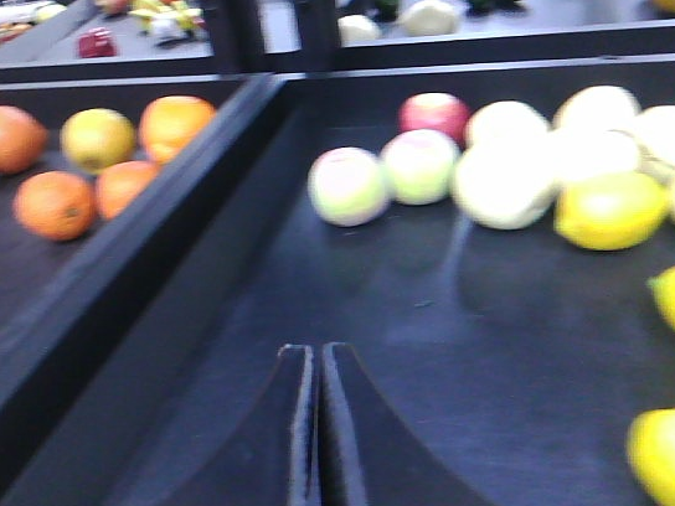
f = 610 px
Can you tell if the red apple @ (433, 114) is more than 48 inches away from the camera?
nope
How far off is the pale fruit @ (421, 169) from whoever took this picture (inches)?
23.9 inches
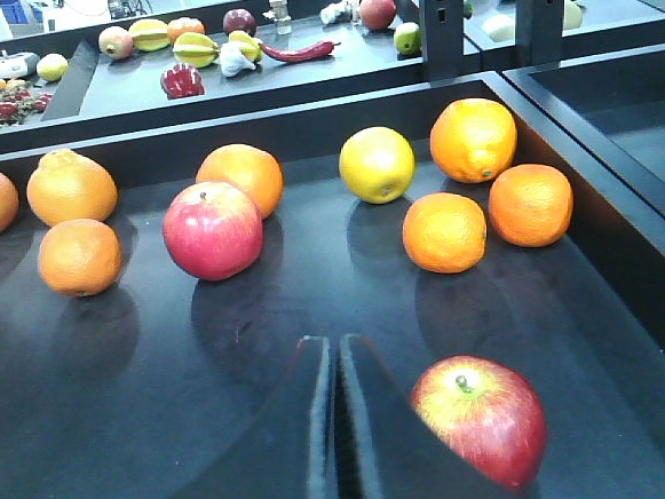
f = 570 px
Can you tell if the mid-shelf apple @ (212, 228) is more than 9 inches away from the camera?
yep
How far off is the spot at pixel (593, 364) from whoever took this picture (inches)?
16.3 inches
